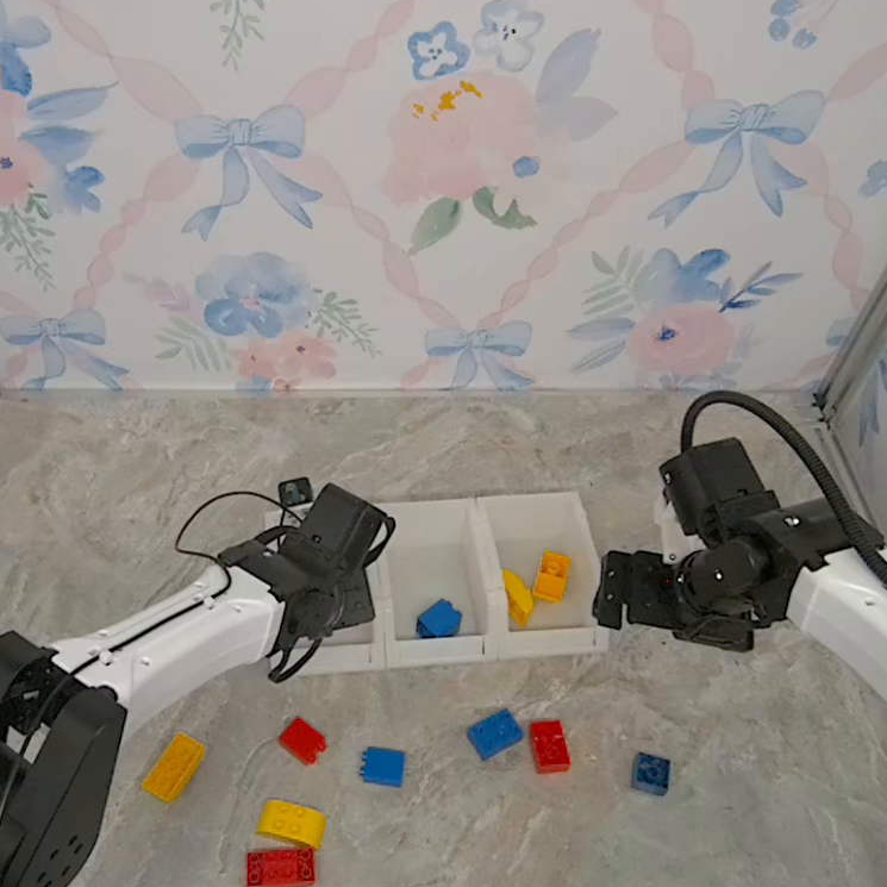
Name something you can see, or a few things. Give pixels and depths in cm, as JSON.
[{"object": "dark blue lego brick", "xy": [651, 774], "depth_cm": 88.7}, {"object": "yellow curved lego piece", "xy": [519, 592], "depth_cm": 100.2}, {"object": "long yellow lego brick", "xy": [185, 754], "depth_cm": 89.0}, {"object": "blue lego brick", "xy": [379, 766], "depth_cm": 90.6}, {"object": "red lego brick", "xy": [270, 867], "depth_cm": 82.5}, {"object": "red lego brick", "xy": [551, 756], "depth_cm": 89.1}]
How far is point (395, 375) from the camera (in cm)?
124.8
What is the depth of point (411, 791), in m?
0.888
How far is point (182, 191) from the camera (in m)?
1.033
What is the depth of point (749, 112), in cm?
96.5
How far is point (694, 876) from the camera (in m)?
0.837
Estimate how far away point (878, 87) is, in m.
0.934
